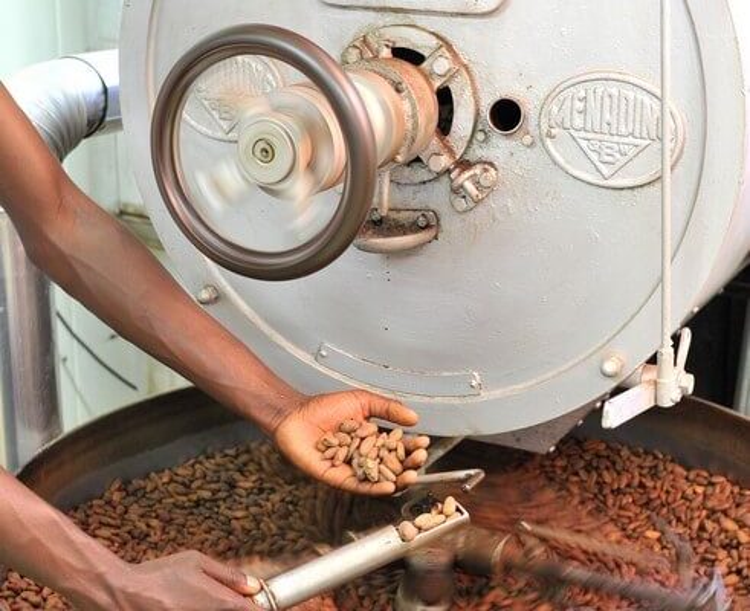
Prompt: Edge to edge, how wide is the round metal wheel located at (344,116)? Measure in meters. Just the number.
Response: 0.23

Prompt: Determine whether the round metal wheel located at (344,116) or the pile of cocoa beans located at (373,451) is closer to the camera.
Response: round metal wheel

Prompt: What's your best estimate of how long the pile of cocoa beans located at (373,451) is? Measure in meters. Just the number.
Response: 0.12

